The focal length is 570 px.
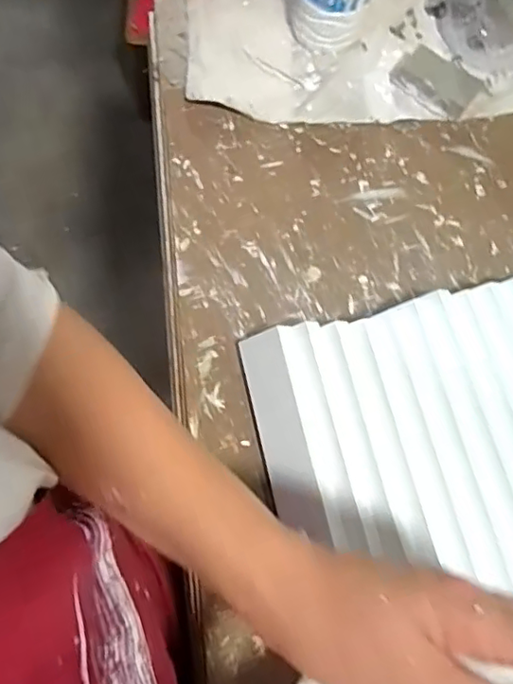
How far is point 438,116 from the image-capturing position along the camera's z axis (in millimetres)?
520

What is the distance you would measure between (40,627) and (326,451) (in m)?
0.242

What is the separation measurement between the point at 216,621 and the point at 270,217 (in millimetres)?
303

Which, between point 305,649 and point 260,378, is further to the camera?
point 260,378

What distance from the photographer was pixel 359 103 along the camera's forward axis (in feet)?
1.689

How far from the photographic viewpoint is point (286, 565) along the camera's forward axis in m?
0.248

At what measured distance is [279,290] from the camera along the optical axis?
1.535 ft

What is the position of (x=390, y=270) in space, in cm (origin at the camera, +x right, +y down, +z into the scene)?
(10.8, -6.1, 48.2)

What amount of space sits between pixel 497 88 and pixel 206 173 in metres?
0.282

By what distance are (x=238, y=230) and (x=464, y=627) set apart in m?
0.326

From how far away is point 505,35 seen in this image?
1.773 feet

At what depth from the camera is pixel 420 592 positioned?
23.8cm

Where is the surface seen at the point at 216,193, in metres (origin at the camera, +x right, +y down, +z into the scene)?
(-0.035, -0.129, 0.482)

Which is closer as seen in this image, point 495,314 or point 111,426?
point 111,426

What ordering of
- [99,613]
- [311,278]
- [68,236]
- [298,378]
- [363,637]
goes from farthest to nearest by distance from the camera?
[68,236], [311,278], [298,378], [99,613], [363,637]

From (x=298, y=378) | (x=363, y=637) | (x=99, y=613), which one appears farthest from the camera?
(x=298, y=378)

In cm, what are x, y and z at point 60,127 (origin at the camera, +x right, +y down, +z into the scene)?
(-57.6, -63.2, 157.8)

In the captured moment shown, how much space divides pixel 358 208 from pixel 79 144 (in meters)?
1.317

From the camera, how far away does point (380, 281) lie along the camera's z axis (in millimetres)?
478

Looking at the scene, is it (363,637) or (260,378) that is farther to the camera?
(260,378)

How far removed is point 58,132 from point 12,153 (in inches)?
6.07

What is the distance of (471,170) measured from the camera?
1.682 feet

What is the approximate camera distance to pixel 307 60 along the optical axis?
523 mm
